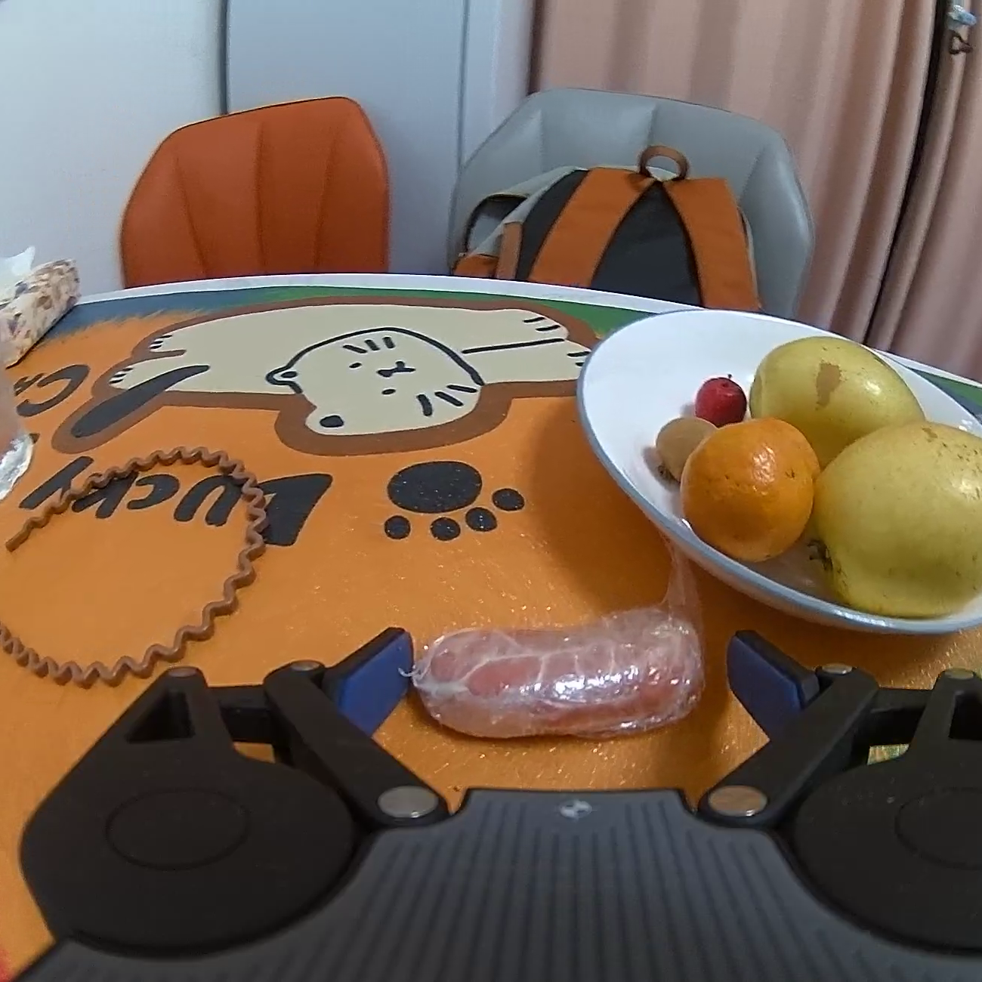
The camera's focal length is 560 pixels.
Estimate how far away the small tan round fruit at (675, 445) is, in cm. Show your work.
Actual span ≈ 2.3 cm
Edge pixels: (662, 464), (696, 417)
Span in the image = √((696 − 662)² + (464 − 417)²) = 58 px
Distance from the camera = focal length × actual span / span in the image = 560 × 2.3 / 58 = 22.2 cm
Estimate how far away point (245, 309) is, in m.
0.341
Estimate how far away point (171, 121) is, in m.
0.619
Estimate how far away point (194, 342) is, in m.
0.303
